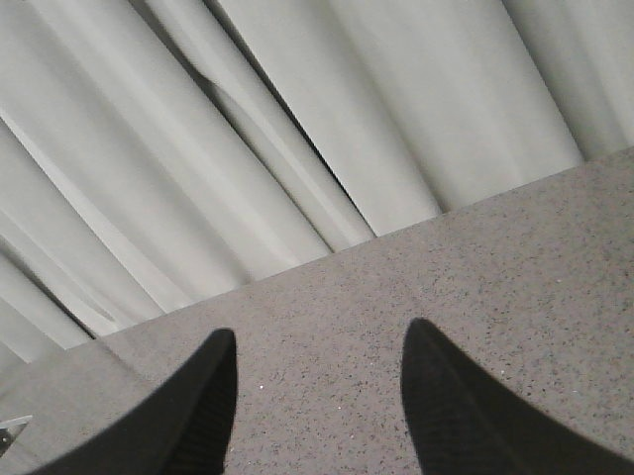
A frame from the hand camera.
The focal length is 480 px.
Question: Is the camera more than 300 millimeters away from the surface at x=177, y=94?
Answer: yes

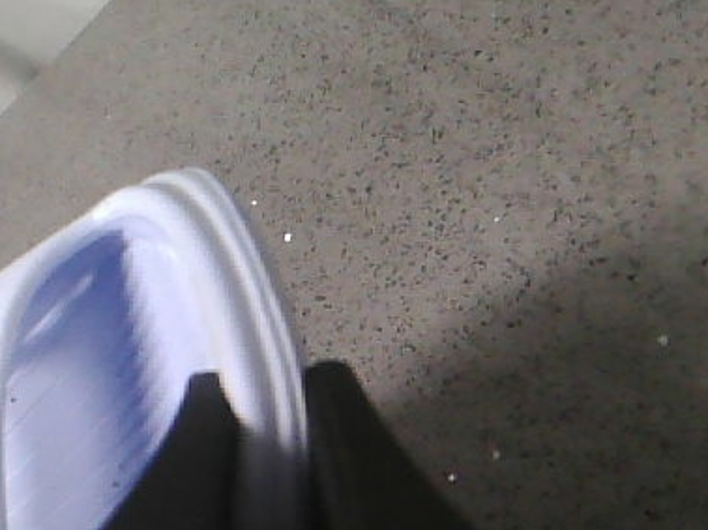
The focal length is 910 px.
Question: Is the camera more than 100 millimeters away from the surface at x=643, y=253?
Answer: yes

